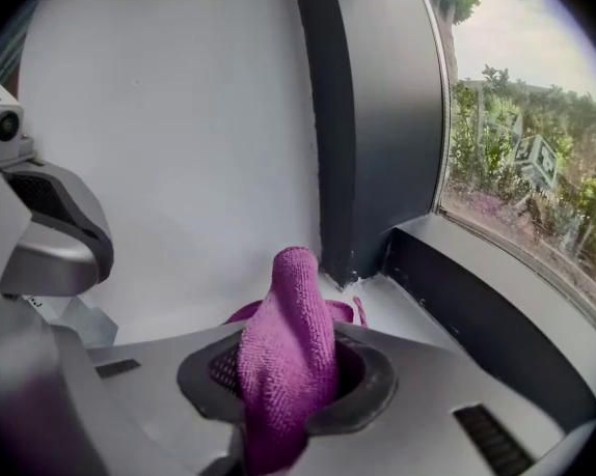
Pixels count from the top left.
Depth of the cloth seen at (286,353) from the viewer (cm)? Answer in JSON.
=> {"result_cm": 5.9}
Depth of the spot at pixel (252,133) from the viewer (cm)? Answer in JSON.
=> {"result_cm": 9.3}
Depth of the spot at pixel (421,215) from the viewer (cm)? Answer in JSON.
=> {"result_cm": 13.4}
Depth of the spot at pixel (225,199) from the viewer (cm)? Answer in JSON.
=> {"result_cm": 10.7}
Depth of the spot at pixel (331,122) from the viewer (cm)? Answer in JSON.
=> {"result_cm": 8.7}
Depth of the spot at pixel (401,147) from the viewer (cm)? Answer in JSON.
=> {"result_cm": 9.0}
